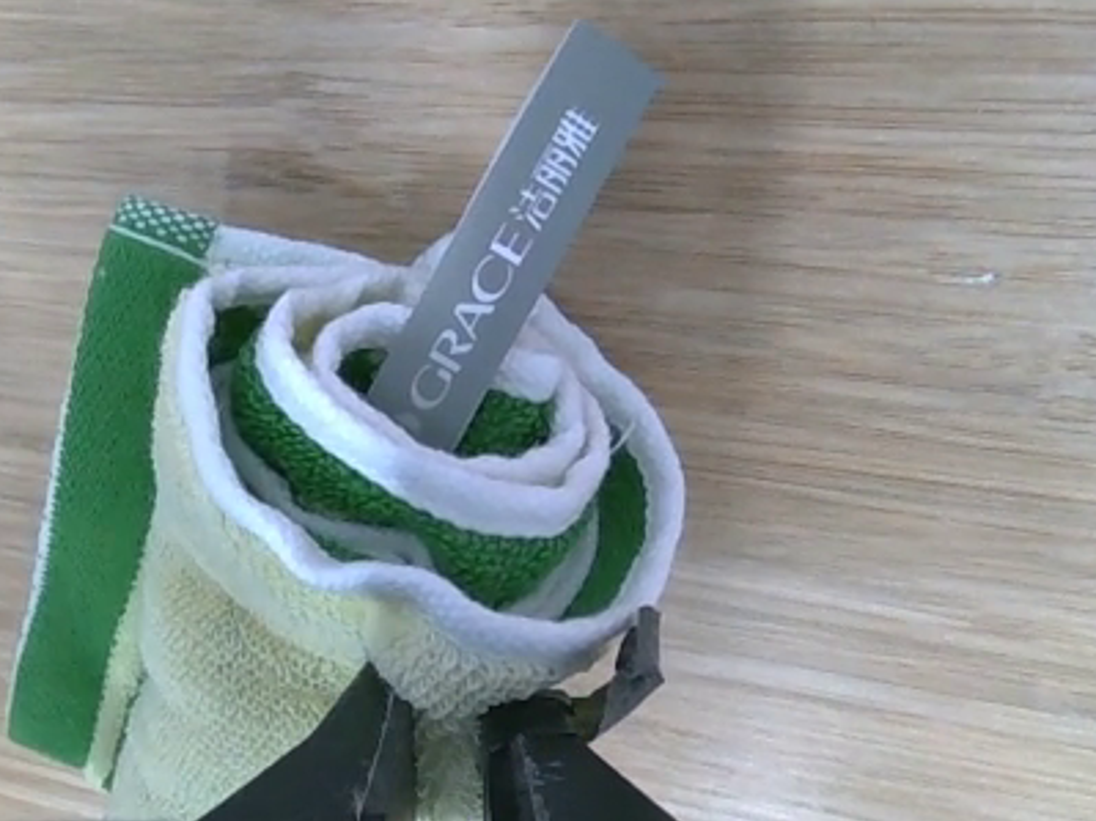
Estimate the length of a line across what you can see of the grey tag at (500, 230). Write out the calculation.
Physical span ≈ 1.2 cm
Edges: (466, 211), (557, 262)
Span in pixels = √((557 - 466)² + (262 - 211)²) = 104 px
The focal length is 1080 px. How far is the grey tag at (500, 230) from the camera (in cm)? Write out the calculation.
Distance from the camera = focal length · physical span / span in pixels = 1080 · 1.2 / 104 = 12.5 cm
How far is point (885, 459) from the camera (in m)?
0.15
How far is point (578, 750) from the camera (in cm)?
10.6
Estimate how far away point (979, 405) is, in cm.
13.8
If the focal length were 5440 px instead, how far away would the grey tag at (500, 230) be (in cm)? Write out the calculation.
Distance from the camera = focal length · physical span / span in pixels = 5440 · 1.2 / 104 = 62.8 cm
